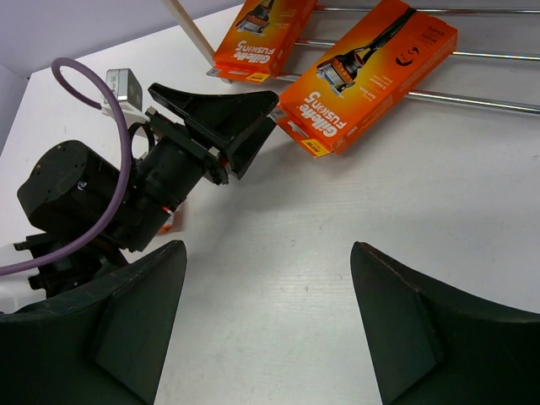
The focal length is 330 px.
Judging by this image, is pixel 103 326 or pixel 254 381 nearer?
pixel 103 326

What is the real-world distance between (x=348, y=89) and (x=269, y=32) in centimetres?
15.4

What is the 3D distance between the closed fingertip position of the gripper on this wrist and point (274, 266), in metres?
0.24

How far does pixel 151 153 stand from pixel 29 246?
132 mm

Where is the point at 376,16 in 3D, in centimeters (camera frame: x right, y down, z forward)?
(12.5, -21.3, 37.8)

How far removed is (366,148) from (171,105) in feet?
0.72

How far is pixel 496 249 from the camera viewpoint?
0.30 metres

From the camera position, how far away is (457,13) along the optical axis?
0.40 meters

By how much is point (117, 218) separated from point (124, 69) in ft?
0.50

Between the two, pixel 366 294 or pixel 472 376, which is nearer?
pixel 472 376

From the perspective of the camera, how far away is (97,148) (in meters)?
0.59

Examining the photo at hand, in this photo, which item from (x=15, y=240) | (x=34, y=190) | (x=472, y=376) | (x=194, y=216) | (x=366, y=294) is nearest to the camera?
(x=472, y=376)

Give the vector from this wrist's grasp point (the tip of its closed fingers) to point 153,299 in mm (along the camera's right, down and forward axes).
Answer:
(-35, 14, -40)

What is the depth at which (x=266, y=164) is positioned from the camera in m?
0.43

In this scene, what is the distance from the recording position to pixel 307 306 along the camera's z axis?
1.149 feet

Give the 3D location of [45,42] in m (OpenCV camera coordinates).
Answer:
(-0.478, -0.341, 0.705)

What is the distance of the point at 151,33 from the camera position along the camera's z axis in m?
0.66

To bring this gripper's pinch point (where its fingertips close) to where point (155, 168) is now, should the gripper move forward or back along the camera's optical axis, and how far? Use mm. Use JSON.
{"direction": "forward", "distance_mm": 153}

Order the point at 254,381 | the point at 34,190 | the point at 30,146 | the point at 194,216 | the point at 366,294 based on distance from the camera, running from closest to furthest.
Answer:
the point at 366,294
the point at 34,190
the point at 254,381
the point at 194,216
the point at 30,146

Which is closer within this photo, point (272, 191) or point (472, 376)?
point (472, 376)

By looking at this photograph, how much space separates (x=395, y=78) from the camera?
1.124 ft

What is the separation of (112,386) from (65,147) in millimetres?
235

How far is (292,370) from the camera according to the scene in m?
0.33

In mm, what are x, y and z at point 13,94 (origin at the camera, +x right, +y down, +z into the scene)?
(-613, -259, 791)

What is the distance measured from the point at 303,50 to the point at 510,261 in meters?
0.37

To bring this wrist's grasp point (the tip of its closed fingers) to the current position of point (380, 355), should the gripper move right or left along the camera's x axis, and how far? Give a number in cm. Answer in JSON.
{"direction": "right", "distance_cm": 3.9}

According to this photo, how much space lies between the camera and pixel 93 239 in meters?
0.29
